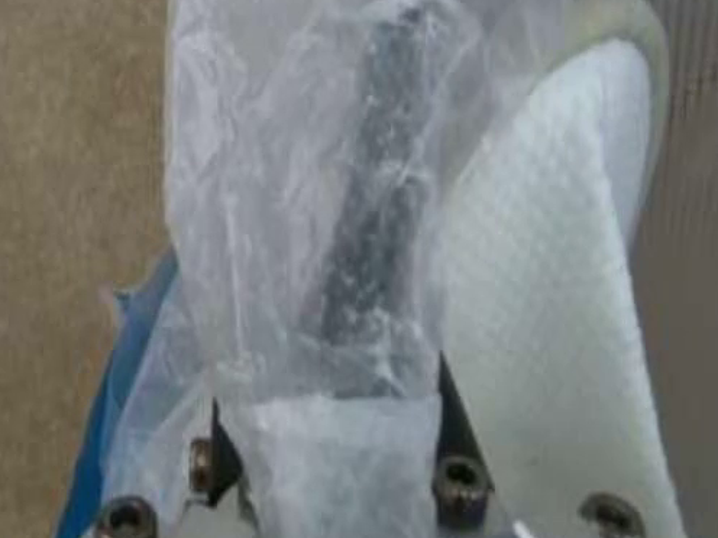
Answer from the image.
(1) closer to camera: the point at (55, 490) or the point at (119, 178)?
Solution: point at (55, 490)
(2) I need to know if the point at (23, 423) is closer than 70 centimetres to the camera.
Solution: Yes.
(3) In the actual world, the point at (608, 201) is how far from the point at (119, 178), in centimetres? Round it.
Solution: 33
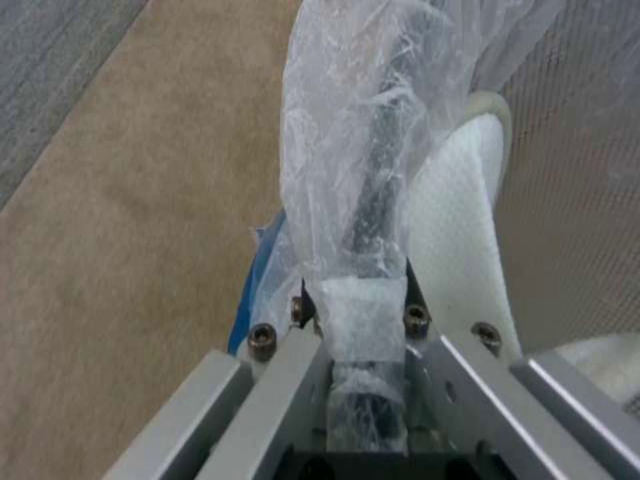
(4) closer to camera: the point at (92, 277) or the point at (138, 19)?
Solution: point at (92, 277)
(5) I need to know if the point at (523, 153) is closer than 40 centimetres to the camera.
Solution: Yes.
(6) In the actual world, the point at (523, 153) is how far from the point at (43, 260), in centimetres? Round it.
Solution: 51
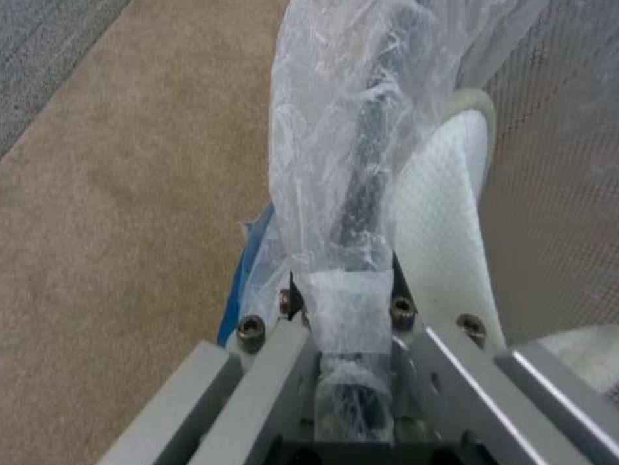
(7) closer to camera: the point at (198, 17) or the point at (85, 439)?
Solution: point at (85, 439)
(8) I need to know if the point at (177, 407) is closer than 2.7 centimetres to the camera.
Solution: No.
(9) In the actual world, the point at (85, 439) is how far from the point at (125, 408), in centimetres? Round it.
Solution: 4
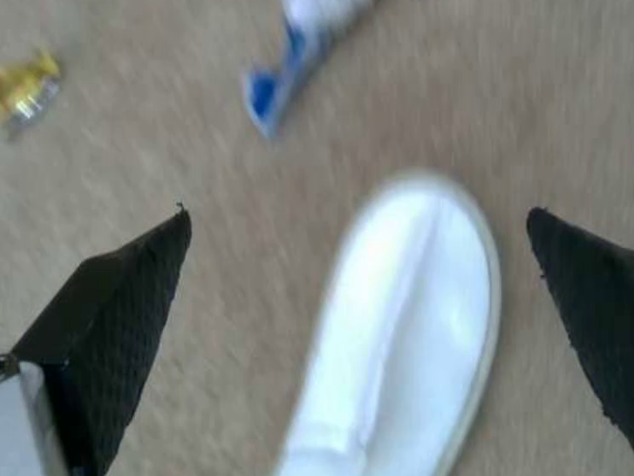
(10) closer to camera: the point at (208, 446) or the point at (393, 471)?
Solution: point at (393, 471)
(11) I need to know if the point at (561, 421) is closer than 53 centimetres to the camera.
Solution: Yes.
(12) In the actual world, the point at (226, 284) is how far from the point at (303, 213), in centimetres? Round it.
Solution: 8
